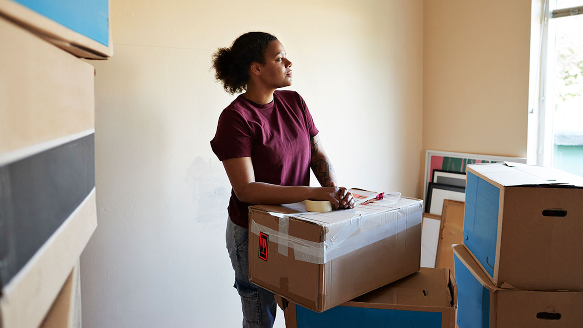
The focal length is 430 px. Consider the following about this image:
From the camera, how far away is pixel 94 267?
1.80m

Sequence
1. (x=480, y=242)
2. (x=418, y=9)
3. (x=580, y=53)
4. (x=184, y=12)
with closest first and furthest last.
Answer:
(x=480, y=242), (x=184, y=12), (x=580, y=53), (x=418, y=9)

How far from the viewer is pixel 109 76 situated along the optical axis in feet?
5.76

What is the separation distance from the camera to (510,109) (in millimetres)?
2673

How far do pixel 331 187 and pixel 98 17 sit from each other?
0.80 metres

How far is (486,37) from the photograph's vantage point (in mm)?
2747

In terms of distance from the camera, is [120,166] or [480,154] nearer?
[120,166]

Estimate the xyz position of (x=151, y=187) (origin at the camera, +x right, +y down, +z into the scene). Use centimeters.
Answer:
(-61, 10, 192)

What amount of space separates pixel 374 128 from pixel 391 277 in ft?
5.12

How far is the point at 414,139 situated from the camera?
3.14 m

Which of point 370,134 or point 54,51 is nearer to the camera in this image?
point 54,51

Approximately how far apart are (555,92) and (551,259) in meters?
1.73

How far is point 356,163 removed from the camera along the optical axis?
2.73m

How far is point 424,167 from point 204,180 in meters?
1.80

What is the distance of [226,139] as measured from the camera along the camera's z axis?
1.44 m

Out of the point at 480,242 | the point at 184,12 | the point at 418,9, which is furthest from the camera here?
the point at 418,9

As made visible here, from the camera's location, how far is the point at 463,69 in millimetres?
2893

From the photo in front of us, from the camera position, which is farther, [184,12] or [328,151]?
[328,151]

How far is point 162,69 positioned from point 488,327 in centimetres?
164

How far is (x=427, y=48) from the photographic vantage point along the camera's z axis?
3108 mm

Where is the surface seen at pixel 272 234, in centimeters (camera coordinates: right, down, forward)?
(-6, 22, 132)

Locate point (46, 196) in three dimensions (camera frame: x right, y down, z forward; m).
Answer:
(-0.37, 0.05, 0.67)

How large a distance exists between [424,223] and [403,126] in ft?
2.37
